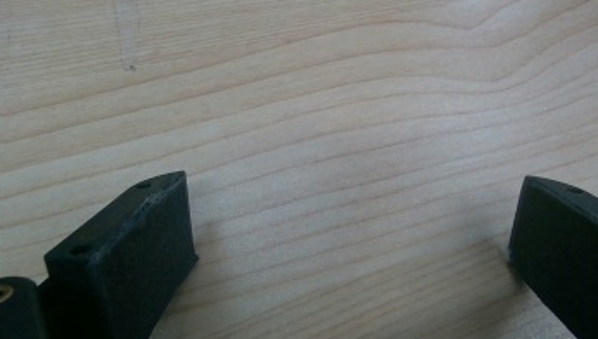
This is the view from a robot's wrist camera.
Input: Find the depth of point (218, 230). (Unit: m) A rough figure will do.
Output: 0.10
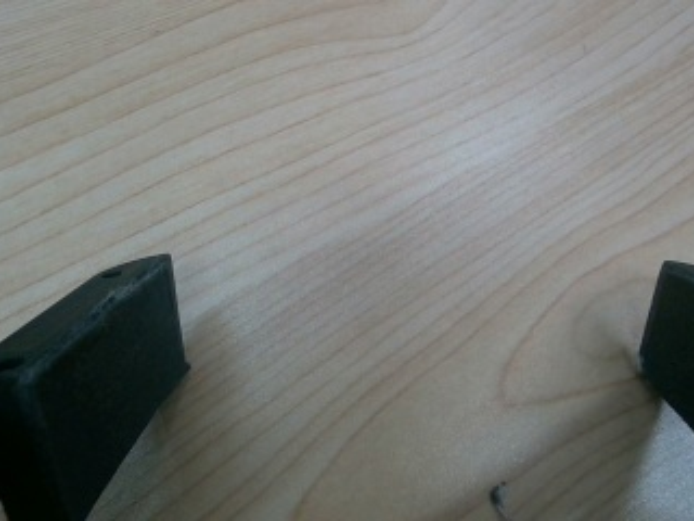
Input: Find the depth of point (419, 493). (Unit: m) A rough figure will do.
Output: 0.09
